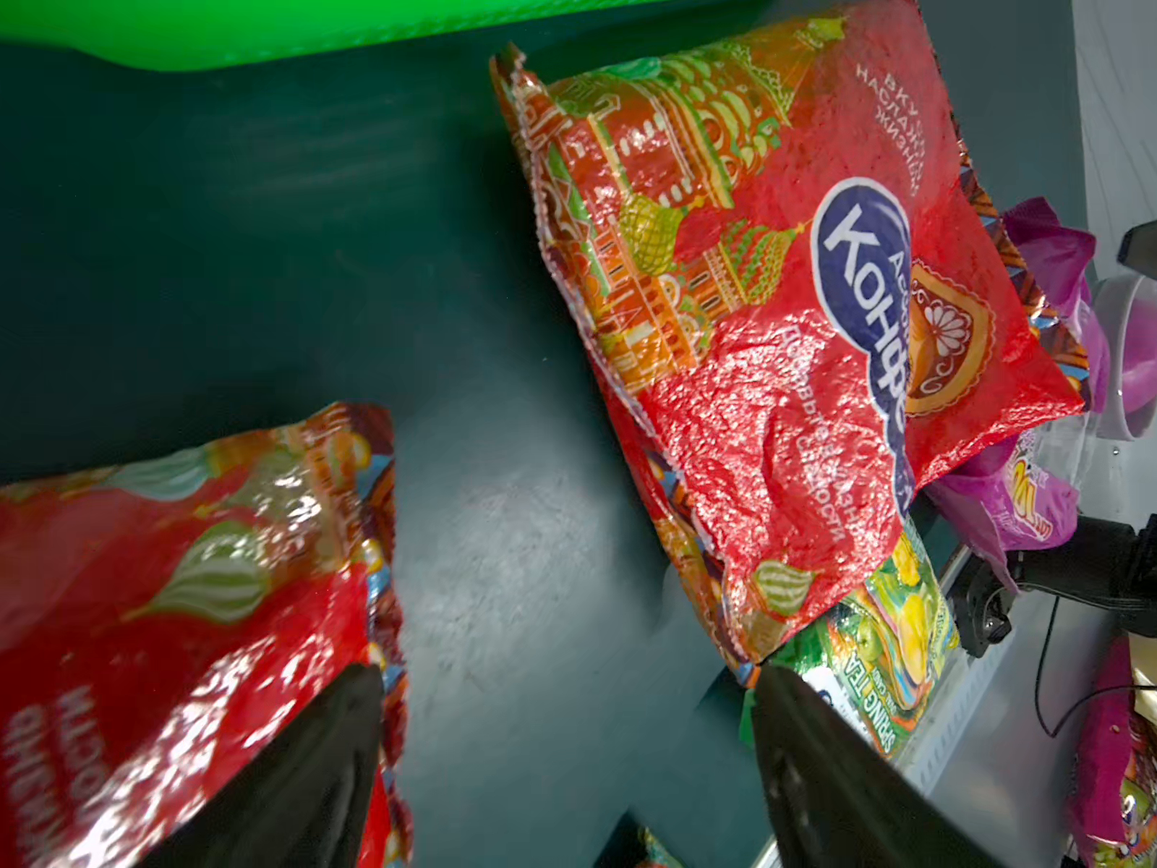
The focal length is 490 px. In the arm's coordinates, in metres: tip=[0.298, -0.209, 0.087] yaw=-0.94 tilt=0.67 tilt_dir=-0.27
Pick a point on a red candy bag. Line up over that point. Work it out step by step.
Red candy bag: at (121, 616)
Where the gripper would land: (448, 571)
Gap right in the picture ≈ -0.074 m
Gap up in the picture ≈ 0.018 m (measured parallel to the ground, though from here the point appears below the landing spot)
Picture right, in the arm's axes = (cos(yaw), sin(yaw)) = (cos(-0.94), sin(-0.94)) = (0.590, -0.808)
Picture up, in the arm's axes = (-sin(yaw), cos(yaw)) = (0.808, 0.590)
Move = gap right × picture right + gap up × picture up = -0.074 × (0.590, -0.808) + 0.018 × (0.808, 0.590) = (-0.029, 0.070) m
Target = tip + move = (0.298, -0.209) + (-0.029, 0.070) = (0.269, -0.139) m
Distance to move = √((-0.029)² + 0.070²) = 0.076 m
Lined up already (within 0.02 m)? 0.076 ≥ 0.02, so no
